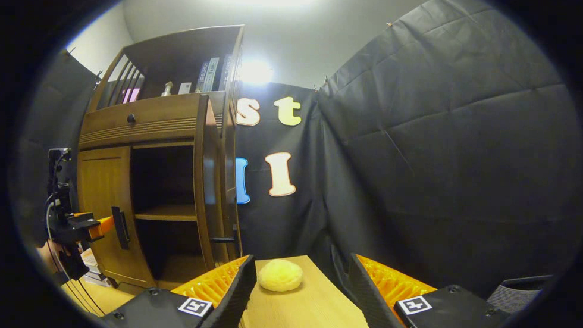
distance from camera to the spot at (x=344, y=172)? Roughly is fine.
1.08 m.

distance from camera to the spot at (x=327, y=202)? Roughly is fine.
1.13 m.

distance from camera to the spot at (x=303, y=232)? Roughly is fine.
1.29 m.

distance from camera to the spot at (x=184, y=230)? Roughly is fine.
0.74 m.

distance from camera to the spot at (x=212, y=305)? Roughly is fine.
0.06 m.

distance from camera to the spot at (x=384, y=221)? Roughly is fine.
0.71 m.

